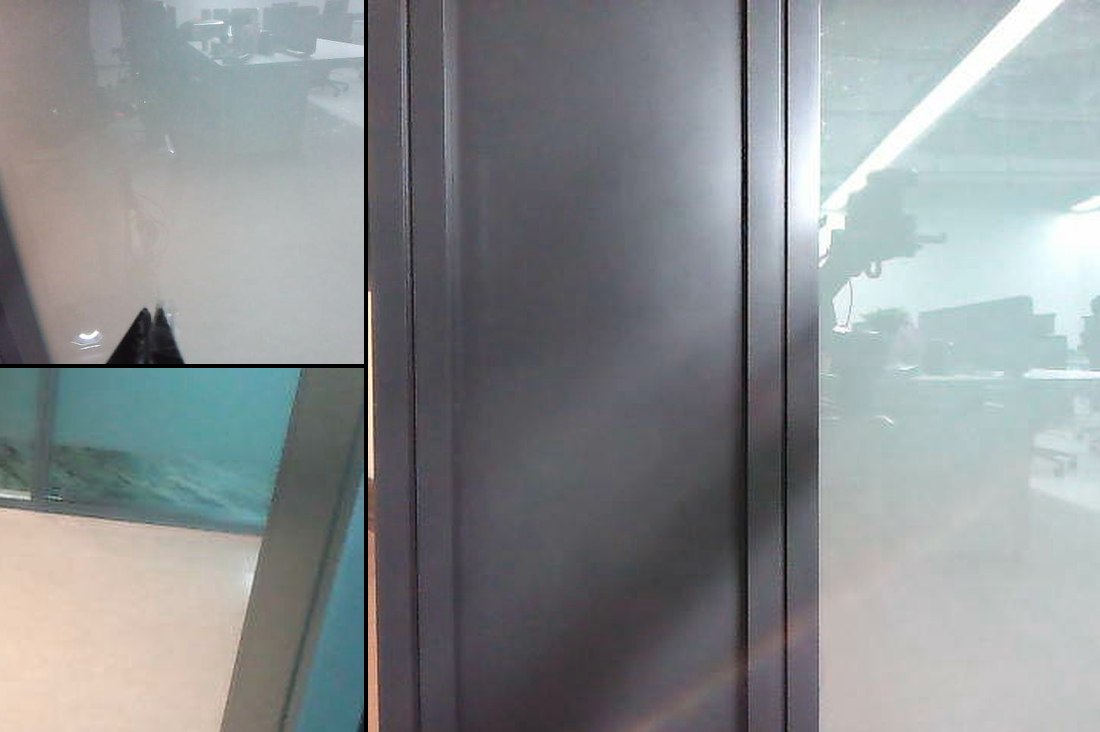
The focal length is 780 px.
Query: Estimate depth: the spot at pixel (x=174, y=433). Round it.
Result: roughly 2.5 m
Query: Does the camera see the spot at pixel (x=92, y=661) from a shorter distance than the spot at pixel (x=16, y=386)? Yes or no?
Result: yes
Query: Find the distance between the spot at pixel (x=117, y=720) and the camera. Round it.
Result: roughly 1.5 m
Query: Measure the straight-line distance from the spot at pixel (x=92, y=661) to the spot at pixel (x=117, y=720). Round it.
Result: roughly 0.2 m
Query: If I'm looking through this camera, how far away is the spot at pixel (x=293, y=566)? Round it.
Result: roughly 0.3 m
